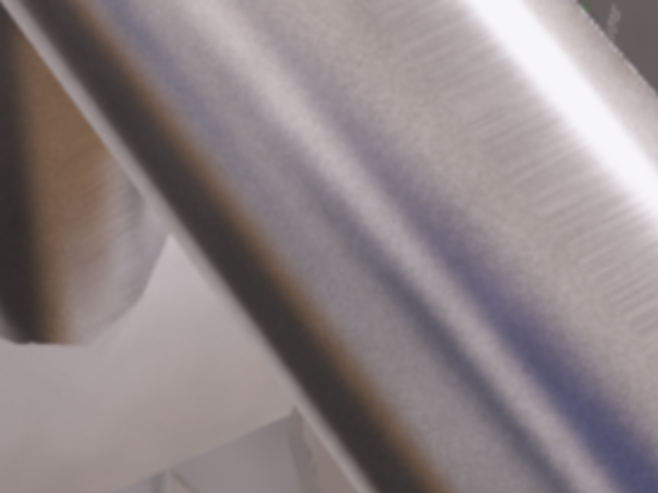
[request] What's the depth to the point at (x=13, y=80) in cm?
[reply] 43.8
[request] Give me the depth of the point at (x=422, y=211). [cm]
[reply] 31.0
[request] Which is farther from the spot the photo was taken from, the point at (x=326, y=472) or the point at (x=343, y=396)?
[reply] point at (x=326, y=472)
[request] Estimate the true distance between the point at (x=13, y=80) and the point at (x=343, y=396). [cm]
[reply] 14.4
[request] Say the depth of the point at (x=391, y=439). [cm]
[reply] 31.4
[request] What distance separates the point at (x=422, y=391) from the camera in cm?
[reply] 30.8
